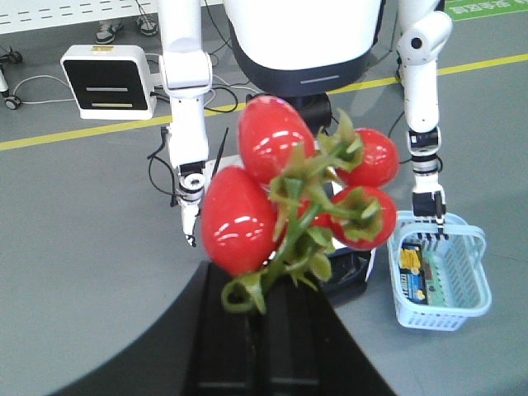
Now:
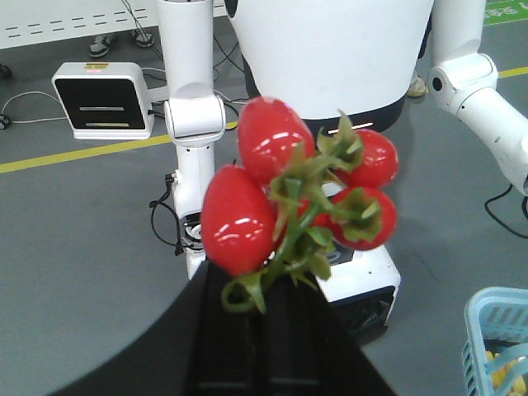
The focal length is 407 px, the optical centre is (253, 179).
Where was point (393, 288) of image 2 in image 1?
hidden
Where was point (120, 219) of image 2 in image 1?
[122, 190]
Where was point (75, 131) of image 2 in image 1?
[82, 111]
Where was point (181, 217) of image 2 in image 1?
[174, 167]
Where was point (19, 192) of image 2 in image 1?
[28, 166]
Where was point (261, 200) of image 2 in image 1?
moved
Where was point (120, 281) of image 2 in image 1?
[121, 245]
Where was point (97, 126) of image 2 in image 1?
[103, 107]
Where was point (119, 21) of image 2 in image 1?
[124, 8]
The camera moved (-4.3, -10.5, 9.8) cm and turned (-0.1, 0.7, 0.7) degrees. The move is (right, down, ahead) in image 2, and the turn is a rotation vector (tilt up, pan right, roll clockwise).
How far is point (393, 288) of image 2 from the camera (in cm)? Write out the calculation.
In image 1: hidden, so can't triangulate
Depth by eye ≈ 107.1 cm
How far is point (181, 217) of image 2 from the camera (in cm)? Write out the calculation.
In image 1: (174, 167)
Lens distortion: small
Without the rotation = (174, 167) rotated by (0.1, -0.7, -0.7) degrees = (169, 167)
Parallax in y = 167 − 217 = -50 px
Pixels from centre = 167 − 179 = -12 px
Depth = (focal length × move down − pixels from centre × move ahead) / parallax = (407 × (-10.5) − (-12) × 9.8) / (-50) = (-4273.5 − (-117.6)) / (-50) = -4155.9 / (-50) = 83.1 cm
